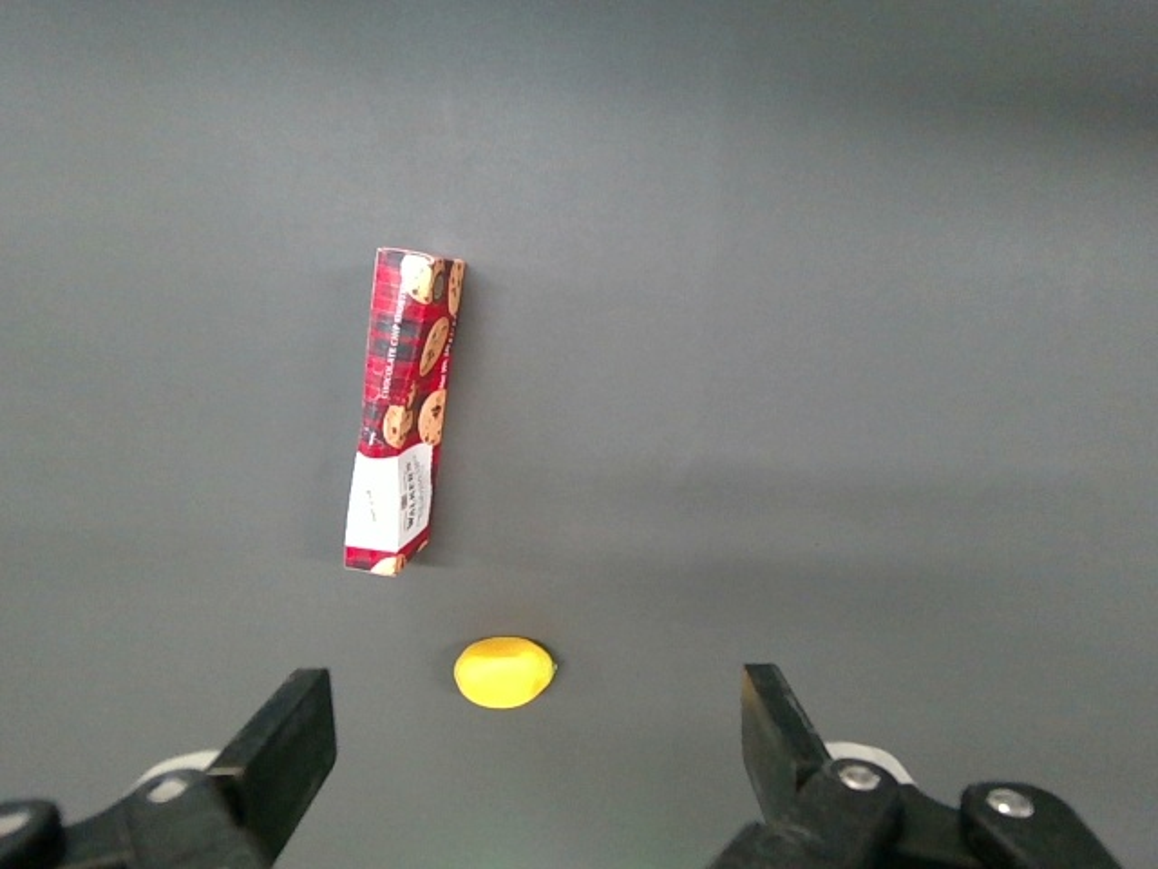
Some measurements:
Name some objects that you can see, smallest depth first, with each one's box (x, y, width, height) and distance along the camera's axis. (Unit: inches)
red cookie box: [346, 248, 119, 328]; 18.3 in
yellow lemon: [454, 637, 101, 73]; 22.5 in

